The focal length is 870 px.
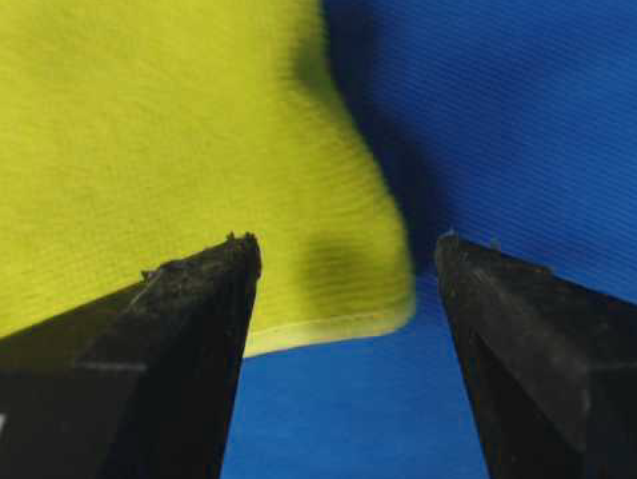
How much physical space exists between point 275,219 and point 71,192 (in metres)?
0.048

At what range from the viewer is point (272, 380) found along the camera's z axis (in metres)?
0.212

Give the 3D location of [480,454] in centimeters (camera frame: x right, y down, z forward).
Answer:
(3.9, 5.2, 20.9)

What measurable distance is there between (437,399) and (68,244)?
0.094 m

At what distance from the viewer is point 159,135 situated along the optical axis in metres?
0.197

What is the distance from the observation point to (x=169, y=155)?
0.197 m

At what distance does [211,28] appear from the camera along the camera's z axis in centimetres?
19.6

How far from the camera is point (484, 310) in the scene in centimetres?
13.0

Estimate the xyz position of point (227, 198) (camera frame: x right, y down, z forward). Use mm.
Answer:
(-21, -9, 195)

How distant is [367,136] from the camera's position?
209 millimetres

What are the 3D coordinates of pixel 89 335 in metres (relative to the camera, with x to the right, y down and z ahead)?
(-0.026, 0.011, 0.097)

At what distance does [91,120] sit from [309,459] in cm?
9.7

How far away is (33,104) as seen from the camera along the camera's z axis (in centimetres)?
20.1

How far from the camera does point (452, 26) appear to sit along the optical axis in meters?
0.205

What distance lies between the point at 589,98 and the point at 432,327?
6.6cm

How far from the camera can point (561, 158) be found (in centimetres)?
20.6

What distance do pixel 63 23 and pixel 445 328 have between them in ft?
0.377
